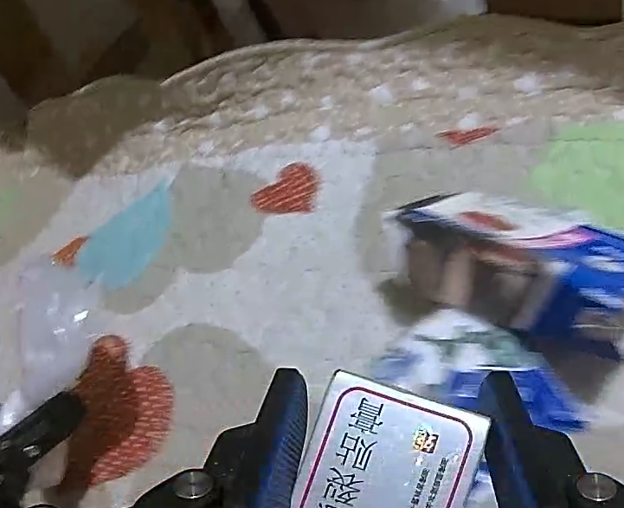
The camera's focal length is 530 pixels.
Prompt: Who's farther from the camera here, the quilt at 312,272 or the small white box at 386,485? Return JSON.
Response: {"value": "quilt"}

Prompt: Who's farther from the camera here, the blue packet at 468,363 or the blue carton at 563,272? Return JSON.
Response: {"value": "blue packet"}

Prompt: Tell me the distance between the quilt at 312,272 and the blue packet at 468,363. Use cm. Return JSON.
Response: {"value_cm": 10.8}

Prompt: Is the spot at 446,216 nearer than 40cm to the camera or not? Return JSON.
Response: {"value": true}

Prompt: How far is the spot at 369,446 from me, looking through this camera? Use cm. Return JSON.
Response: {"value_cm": 10.1}

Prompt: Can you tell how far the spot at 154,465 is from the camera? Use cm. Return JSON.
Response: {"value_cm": 24.1}

